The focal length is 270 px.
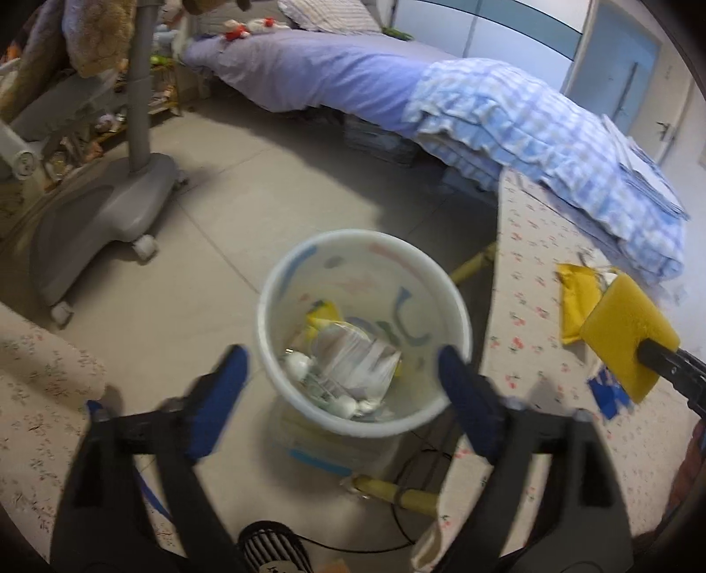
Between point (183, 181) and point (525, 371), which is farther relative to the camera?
point (183, 181)

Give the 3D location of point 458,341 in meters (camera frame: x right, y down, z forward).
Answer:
(0.104, 0.057, 0.224)

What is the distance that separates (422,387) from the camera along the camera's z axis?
25.1 centimetres

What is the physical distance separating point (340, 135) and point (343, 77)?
0.400 meters

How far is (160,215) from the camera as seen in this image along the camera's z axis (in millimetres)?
652

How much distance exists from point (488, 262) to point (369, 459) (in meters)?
0.416

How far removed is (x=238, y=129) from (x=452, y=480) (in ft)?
4.080

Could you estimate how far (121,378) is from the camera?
1.303ft

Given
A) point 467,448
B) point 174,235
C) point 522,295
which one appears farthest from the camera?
point 174,235

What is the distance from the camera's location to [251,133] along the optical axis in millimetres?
951

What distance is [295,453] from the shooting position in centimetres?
29.6

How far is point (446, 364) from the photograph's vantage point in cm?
9.9

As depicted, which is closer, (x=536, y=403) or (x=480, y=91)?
(x=536, y=403)

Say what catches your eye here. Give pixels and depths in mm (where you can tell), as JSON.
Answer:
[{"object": "cable", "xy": [399, 486]}, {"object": "grey wheeled stand", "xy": [106, 207]}, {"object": "white trash bin", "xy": [283, 282], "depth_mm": 233}, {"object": "milk carton", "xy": [353, 366]}, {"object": "bed", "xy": [441, 97], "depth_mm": 423}]

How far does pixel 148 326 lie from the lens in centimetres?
47.3

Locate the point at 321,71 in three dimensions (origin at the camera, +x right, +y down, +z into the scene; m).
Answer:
(-0.061, -0.600, 0.620)

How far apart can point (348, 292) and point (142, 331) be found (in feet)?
1.541

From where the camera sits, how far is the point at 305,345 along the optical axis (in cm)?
33.0
